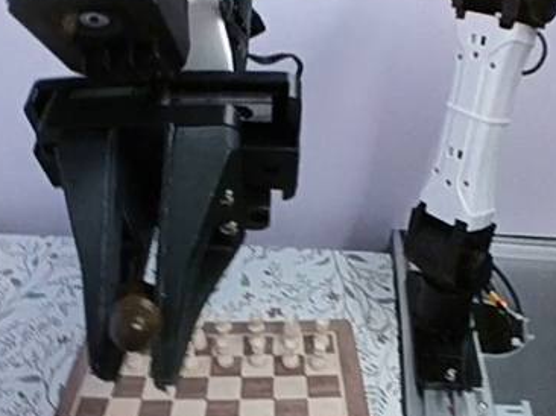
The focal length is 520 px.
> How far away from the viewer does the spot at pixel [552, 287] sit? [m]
~0.620 m
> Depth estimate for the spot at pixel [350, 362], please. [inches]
~19.0 in
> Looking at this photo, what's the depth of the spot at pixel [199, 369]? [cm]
~47.5 cm
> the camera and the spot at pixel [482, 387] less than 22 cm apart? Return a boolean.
false
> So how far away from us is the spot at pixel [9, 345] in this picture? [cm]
~53.7 cm
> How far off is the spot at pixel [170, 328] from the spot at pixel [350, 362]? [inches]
~14.3 in
